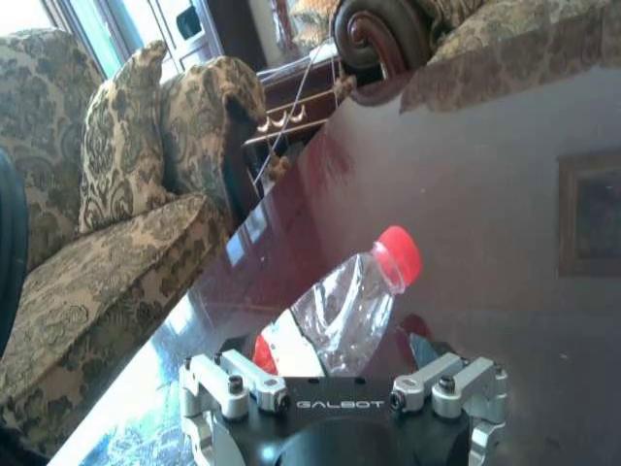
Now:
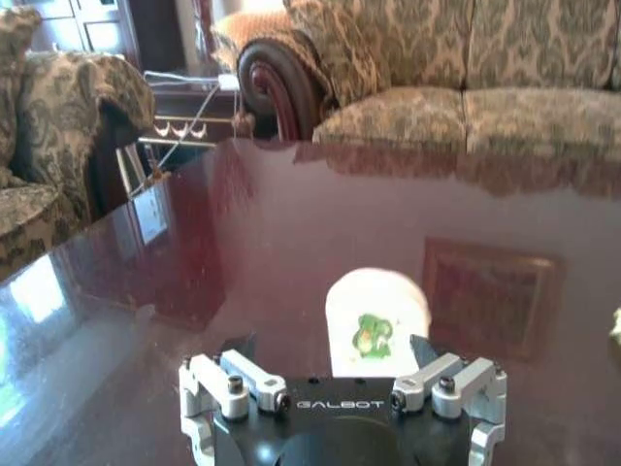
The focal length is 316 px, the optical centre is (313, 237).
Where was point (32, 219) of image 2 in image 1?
[193, 222]
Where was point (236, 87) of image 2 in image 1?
[332, 53]
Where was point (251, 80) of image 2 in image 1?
[350, 36]
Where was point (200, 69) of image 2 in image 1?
[282, 61]
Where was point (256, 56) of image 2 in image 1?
[353, 8]
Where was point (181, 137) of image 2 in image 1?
[283, 126]
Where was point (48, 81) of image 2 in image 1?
[181, 97]
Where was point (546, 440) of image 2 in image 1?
out of view
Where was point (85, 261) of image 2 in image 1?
[280, 221]
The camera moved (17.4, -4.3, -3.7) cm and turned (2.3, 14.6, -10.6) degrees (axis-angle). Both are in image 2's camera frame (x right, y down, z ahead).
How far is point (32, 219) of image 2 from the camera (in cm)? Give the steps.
In image 1: (193, 222)
Lens distortion: small
Without the rotation = (193, 222) rotated by (-2.3, -14.6, 10.6) degrees = (94, 200)
Parallax in x = 94 - 32 = 62 px
Pixels from centre = 94 - 313 = -219 px
Depth = (focal length * move right - pixels from centre * move ahead) / parallax = (316 * 17.4 - (-219) * (-3.7)) / 62 = (5498.4 - 810.3) / 62 = 4688.1 / 62 = 75.6 cm
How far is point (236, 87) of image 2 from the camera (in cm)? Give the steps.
In image 1: (332, 53)
Lens distortion: small, but non-square pixels can throw off triangulation
Depth by eye: about 138.1 cm
